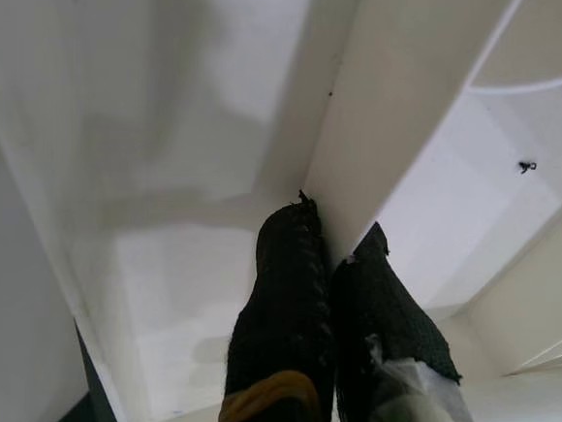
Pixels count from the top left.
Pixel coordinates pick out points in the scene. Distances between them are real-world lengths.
The spot at (531, 206) lies at a distance from the spot at (164, 63) of about 16.7 centimeters.
The direct distance between the spot at (202, 220) and the spot at (526, 376) works out to 22.0 centimeters.
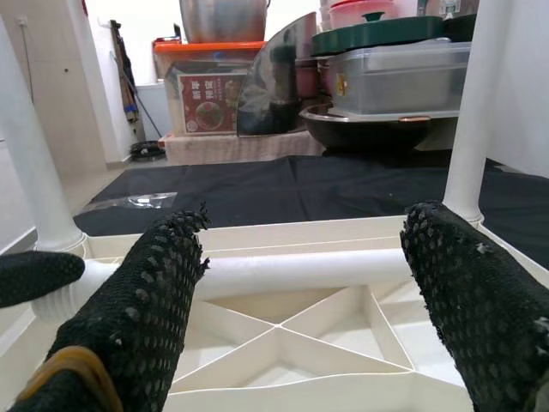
The spot at (511, 273) lies at a distance from the spot at (485, 351) of about 1.5 centimeters.
The direct distance between the spot at (353, 323) and the spot at (280, 359) works out to 7.0 centimeters.
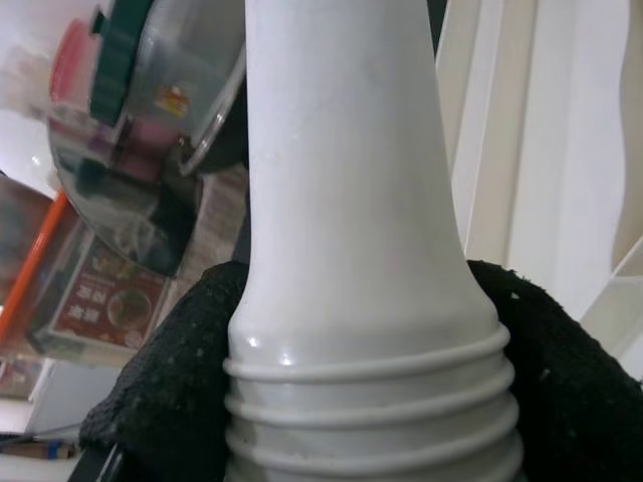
The spot at (322, 224) lies at a distance from the spot at (503, 94) of about 24.7 centimeters.
The direct distance between the spot at (586, 179) and the spot at (592, 126) works out to 3.0 centimeters.
